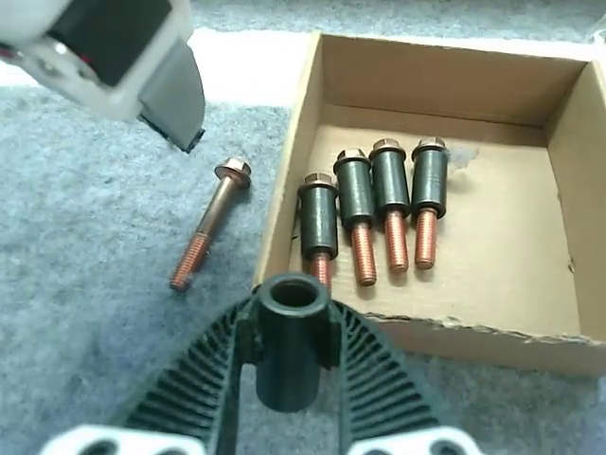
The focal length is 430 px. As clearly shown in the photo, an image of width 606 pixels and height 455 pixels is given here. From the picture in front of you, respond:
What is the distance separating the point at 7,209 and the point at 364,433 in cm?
23.2

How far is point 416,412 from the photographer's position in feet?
0.273

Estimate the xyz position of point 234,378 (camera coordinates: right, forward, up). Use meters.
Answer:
(-0.018, 0.095, -0.033)

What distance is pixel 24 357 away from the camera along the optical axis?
187 mm

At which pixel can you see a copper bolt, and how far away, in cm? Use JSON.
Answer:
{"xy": [210, 223], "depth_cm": 21.5}

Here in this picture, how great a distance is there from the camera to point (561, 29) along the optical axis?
0.317 meters

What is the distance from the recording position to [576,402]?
0.181 metres

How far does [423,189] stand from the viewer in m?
0.217

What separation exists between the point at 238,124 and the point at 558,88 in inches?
7.24

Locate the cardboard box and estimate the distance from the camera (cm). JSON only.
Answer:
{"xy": [431, 68], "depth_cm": 23.8}

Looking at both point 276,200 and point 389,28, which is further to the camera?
point 389,28

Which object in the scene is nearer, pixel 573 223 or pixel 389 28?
pixel 573 223

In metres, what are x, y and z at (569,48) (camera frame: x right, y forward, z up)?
(0.183, 0.306, 0.128)

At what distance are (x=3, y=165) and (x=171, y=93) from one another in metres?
0.169

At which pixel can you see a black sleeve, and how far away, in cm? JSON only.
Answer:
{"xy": [289, 341], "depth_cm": 11.1}

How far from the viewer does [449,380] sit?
0.185 m

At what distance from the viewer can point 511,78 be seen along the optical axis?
0.776 feet

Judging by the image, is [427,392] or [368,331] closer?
[427,392]

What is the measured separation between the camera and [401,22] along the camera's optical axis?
1.045ft

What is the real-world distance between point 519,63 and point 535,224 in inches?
3.39
